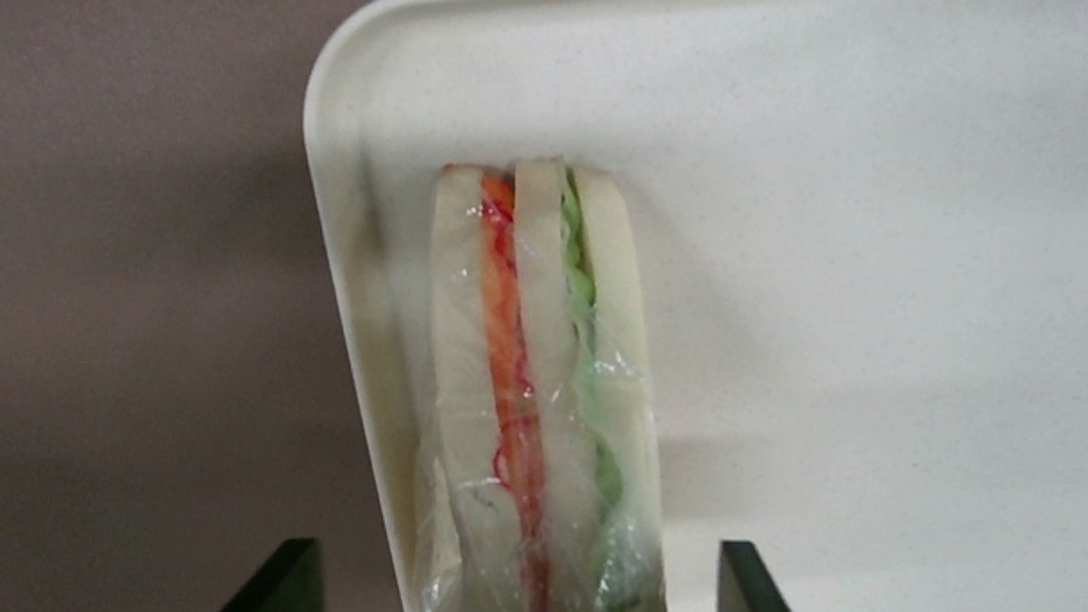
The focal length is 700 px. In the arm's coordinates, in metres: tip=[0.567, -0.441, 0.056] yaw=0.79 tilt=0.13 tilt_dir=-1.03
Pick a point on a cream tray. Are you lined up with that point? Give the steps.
Cream tray: pixel (893, 249)
Going straight down, the gripper lands at: (526, 551)
Offset right in the picture ≈ 0.101 m
Offset up in the picture ≈ 0.062 m
Picture right, in the arm's axes = (cos(yaw), sin(yaw)) = (cos(0.79), sin(0.79)) = (0.704, 0.710)
Picture up, in the arm's axes = (-sin(yaw), cos(yaw)) = (-0.710, 0.704)
Move = offset right * picture right + offset up * picture up = 0.101 * (0.704, 0.710) + 0.062 * (-0.710, 0.704) = (0.027, 0.115) m
New position = tip + move = (0.567, -0.441) + (0.027, 0.115) = (0.594, -0.326) m
Length of the move = sqrt(0.027^2 + 0.115^2) = 0.118 m
Lined up (within 0.02 m)? 0.118 >= 0.02, so no
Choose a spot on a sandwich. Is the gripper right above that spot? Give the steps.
Sandwich: pixel (537, 464)
Going straight down, the gripper lands at: (526, 551)
Offset right in the picture ≈ 0.005 m
Offset up in the picture ≈ 0.028 m
Picture right, in the arm's axes = (cos(yaw), sin(yaw)) = (cos(0.79), sin(0.79)) = (0.704, 0.710)
Picture up, in the arm's axes = (-sin(yaw), cos(yaw)) = (-0.710, 0.704)
Move = offset right * picture right + offset up * picture up = 0.005 * (0.704, 0.710) + 0.028 * (-0.710, 0.704) = (-0.016, 0.023) m
New position = tip + move = (0.567, -0.441) + (-0.016, 0.023) = (0.551, -0.418) m
Length of the move = sqrt((-0.016)^2 + 0.023^2) = 0.028 m
Lined up (within 0.02 m)? 0.028 >= 0.02, so no
